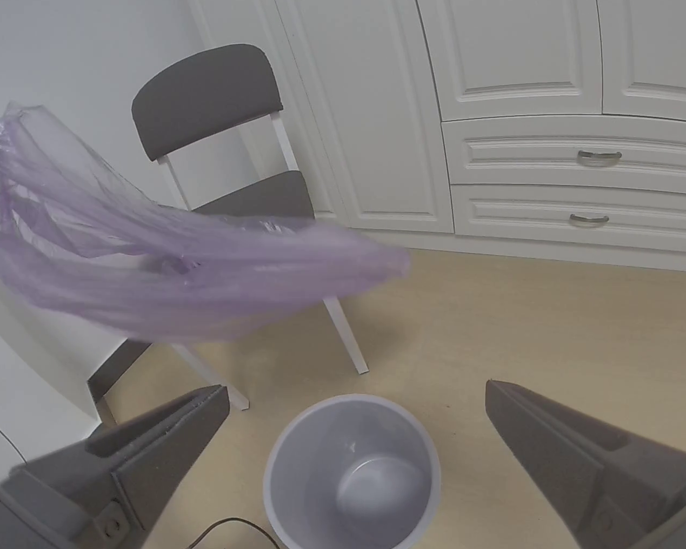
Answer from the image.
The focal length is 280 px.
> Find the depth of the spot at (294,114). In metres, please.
About 0.845 metres.
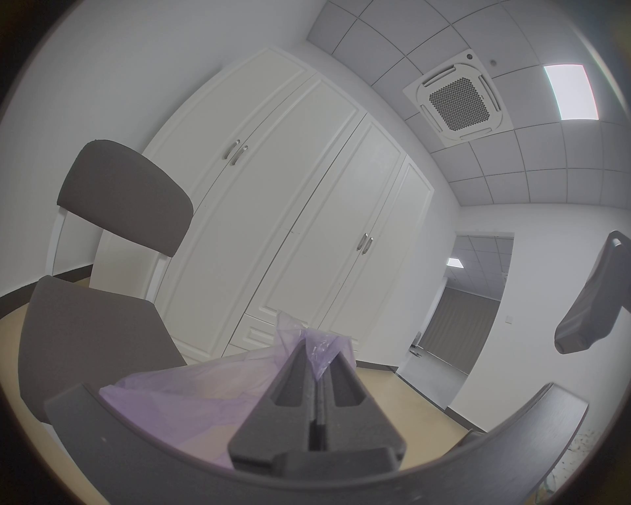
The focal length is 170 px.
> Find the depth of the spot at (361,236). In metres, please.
About 0.924 metres.
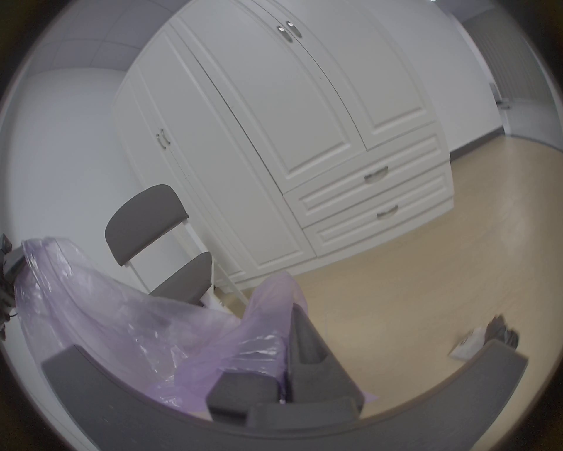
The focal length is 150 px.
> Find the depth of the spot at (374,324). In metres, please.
About 0.396 metres.
